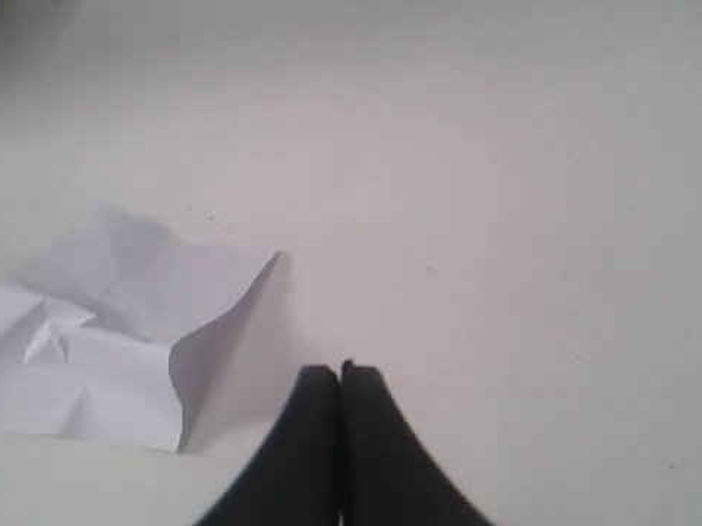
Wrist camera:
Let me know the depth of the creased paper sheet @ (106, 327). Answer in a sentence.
The depth of the creased paper sheet @ (106, 327) is 11.8 inches.

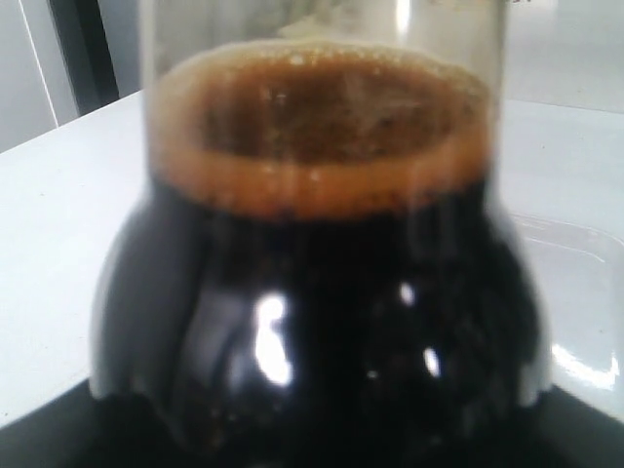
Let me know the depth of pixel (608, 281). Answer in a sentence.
The depth of pixel (608, 281) is 12.0 inches.

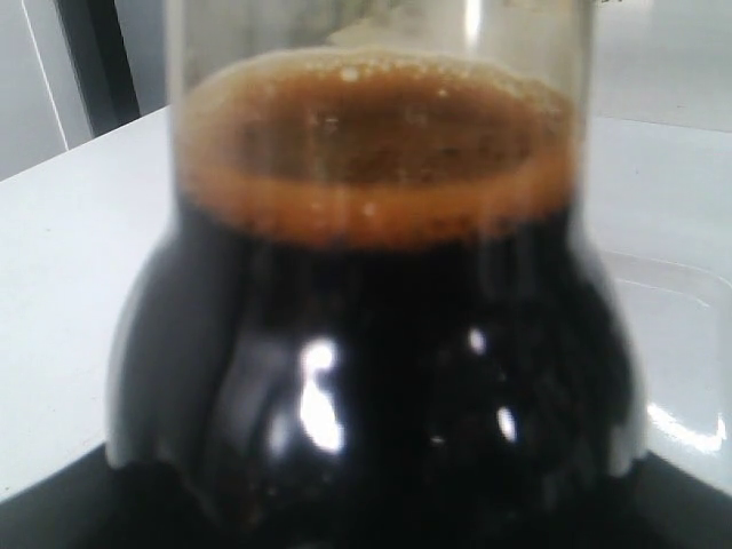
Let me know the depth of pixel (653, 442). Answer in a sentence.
The depth of pixel (653, 442) is 9.7 inches.

